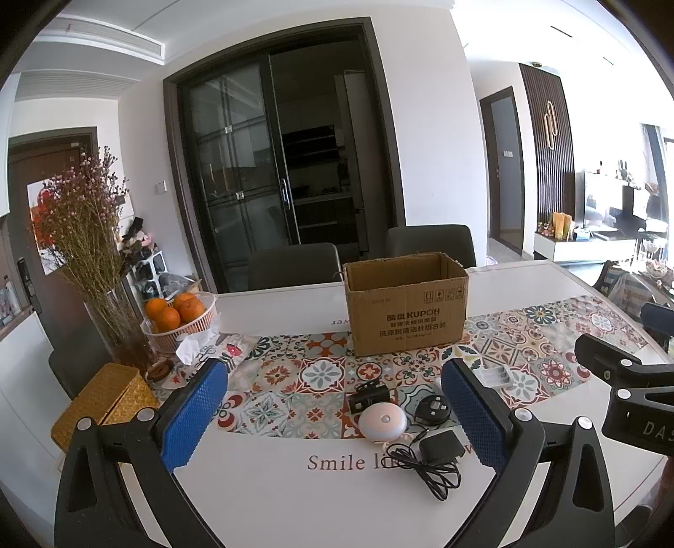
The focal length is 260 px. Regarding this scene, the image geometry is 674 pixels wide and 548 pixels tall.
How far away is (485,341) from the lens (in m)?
0.475

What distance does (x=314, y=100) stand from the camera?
282.2 centimetres

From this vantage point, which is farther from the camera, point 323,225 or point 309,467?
point 323,225

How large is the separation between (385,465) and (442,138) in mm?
1667

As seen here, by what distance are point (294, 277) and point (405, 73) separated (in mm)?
1415

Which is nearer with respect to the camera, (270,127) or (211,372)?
(211,372)

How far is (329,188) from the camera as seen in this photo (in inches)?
133.61

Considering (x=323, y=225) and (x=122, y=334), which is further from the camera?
(x=323, y=225)

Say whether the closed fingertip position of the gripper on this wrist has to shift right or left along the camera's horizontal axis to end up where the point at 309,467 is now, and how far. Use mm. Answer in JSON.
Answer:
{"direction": "left", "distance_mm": 35}

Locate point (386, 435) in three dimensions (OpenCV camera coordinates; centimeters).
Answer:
(7.2, 20.6, 31.1)

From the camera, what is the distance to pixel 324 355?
53.5 cm

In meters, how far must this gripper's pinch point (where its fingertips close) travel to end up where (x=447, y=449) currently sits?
0.267

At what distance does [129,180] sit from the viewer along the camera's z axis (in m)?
1.519

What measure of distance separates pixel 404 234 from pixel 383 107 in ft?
2.987

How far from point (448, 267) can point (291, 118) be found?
342.4 centimetres

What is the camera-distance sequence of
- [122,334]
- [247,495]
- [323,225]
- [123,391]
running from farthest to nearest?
[323,225] > [122,334] > [123,391] > [247,495]

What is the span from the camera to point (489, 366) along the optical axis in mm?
411

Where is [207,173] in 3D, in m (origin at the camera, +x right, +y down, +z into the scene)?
(-0.937, -0.837, 1.615)

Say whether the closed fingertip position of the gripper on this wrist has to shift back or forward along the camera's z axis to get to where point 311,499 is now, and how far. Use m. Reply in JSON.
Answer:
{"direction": "forward", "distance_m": 0.122}

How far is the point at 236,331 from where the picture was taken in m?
0.669

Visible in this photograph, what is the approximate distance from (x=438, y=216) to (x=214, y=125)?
5.556 ft

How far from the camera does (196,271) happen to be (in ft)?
6.012

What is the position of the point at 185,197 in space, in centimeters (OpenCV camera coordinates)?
(-109.1, -65.6, 159.2)

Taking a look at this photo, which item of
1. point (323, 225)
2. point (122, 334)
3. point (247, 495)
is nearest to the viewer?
point (247, 495)

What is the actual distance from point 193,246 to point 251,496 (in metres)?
1.858

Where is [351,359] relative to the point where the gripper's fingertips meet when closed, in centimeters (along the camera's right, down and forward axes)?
(3.5, 11.3, 37.8)

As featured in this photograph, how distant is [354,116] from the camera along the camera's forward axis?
1.498 metres
